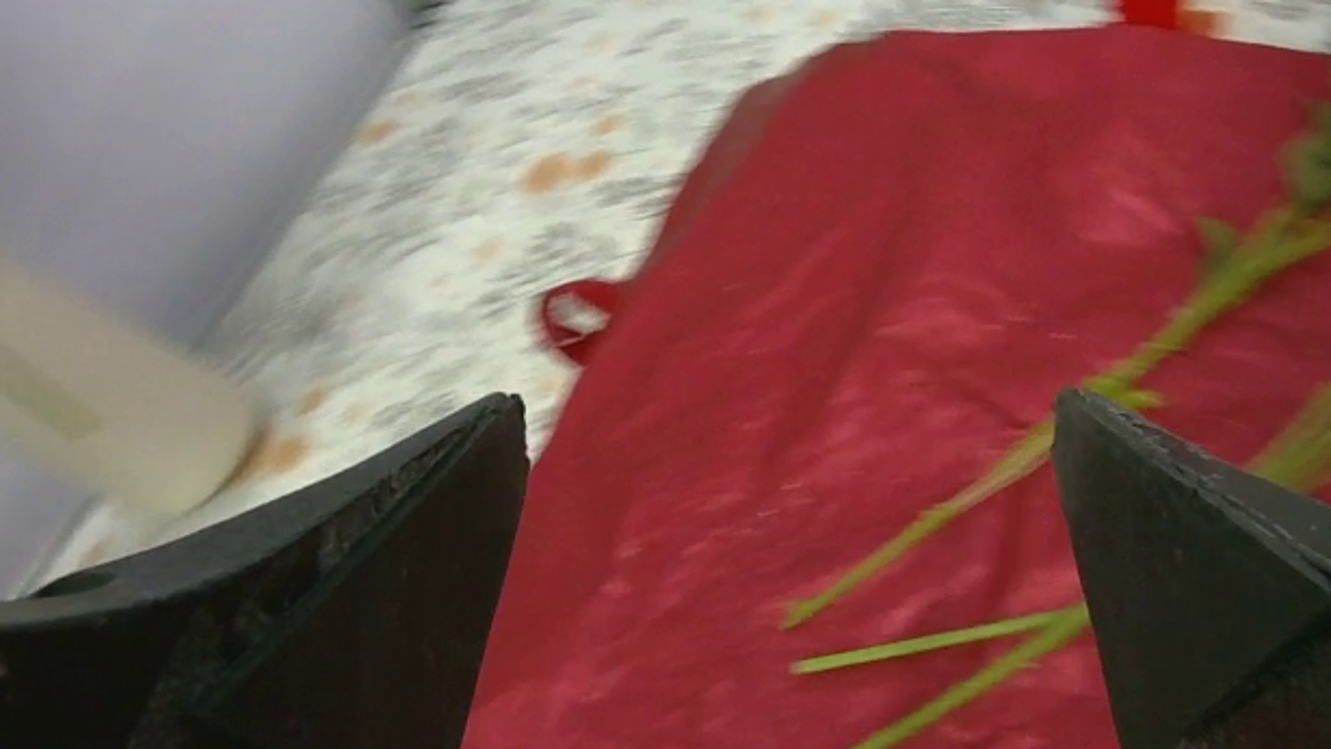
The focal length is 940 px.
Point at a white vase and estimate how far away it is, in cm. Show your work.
Position in the image: (35, 364)
Edges: (11, 444), (85, 302)
Apparent span = √((85 - 11)² + (444 - 302)²) = 160 px
Actual span ≈ 8.5 cm
Depth = focal length · actual span / apparent span = 940 · 8.5 / 160 = 49.9 cm
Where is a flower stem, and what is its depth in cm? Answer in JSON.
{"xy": [1035, 654], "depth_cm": 34.2}
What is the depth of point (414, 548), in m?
0.11
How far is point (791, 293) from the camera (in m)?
0.48
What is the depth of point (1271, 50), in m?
0.45
